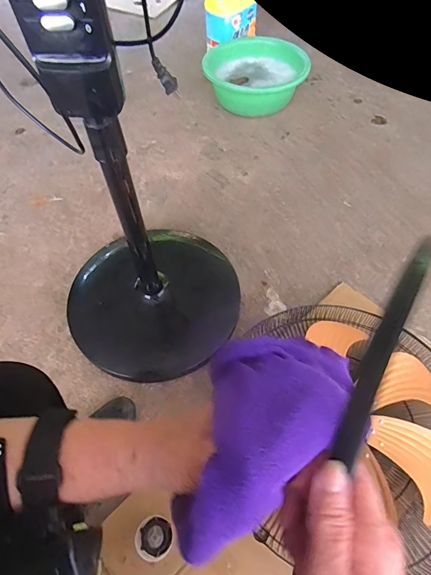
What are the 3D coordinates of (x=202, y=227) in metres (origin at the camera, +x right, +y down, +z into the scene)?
(-0.038, -0.179, 1.043)

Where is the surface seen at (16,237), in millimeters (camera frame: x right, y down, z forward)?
(-600, -149, 1045)

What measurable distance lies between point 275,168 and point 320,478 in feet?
3.59

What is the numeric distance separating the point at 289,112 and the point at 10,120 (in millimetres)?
1059

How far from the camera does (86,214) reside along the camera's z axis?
1.09 metres

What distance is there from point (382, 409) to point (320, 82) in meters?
1.34

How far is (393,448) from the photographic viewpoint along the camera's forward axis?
0.66 metres

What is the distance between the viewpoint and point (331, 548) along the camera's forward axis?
17.7 cm

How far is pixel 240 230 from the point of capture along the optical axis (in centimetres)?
103.2

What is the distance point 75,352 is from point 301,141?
1.01 m

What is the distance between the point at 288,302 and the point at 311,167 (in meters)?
0.53

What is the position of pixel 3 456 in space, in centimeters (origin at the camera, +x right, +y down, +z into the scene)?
(-14.0, 11.2, 22.8)

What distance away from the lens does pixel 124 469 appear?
230 millimetres

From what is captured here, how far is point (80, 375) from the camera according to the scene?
0.80 meters

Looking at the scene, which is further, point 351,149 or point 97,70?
point 351,149

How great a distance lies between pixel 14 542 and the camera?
32.1 centimetres

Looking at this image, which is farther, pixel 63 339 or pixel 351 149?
pixel 351 149

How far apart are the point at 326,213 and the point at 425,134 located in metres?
0.57

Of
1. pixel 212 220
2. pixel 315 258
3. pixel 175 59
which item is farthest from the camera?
pixel 175 59

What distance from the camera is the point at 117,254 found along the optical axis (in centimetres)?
99.8

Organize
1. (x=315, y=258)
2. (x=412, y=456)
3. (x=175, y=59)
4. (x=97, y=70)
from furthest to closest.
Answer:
1. (x=175, y=59)
2. (x=315, y=258)
3. (x=412, y=456)
4. (x=97, y=70)

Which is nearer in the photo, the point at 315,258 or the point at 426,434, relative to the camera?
the point at 426,434

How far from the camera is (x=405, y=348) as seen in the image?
0.79m
